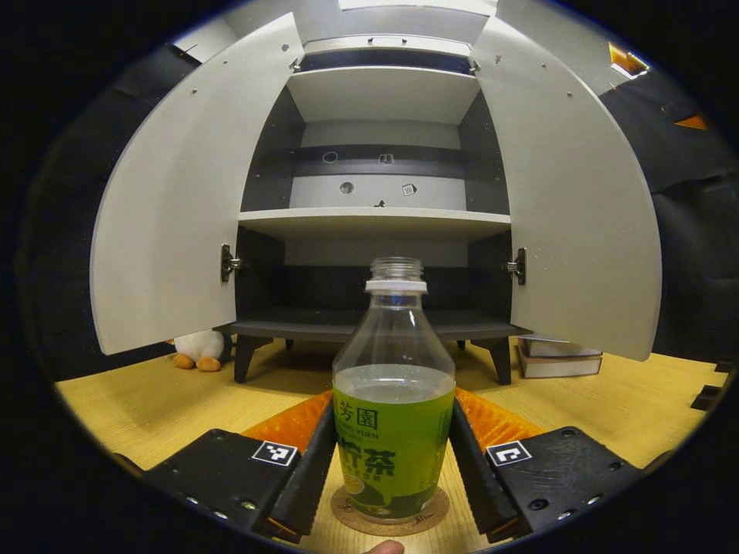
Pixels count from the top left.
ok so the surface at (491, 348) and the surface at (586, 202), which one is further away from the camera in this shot The surface at (491, 348) is deeper.
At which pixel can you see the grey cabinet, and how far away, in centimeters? (376, 223), 38.6 cm
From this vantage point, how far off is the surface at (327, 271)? Approximately 58.3 cm.
